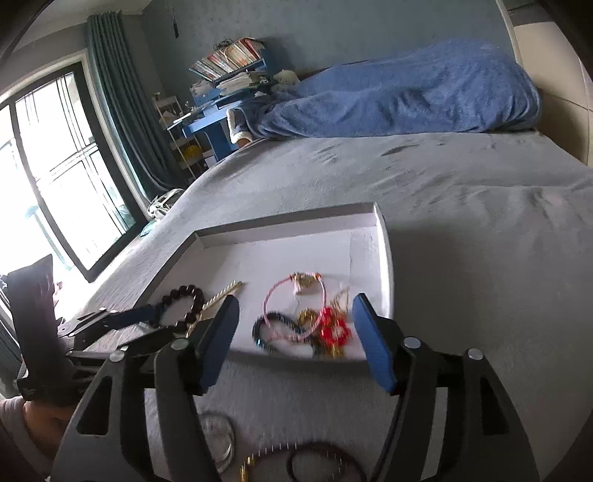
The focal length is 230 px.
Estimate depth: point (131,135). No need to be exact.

140 cm

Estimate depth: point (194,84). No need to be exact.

145 cm

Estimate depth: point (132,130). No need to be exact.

141 cm

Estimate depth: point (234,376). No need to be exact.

17 cm

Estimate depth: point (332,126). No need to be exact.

81 cm

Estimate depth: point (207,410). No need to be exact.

15 cm

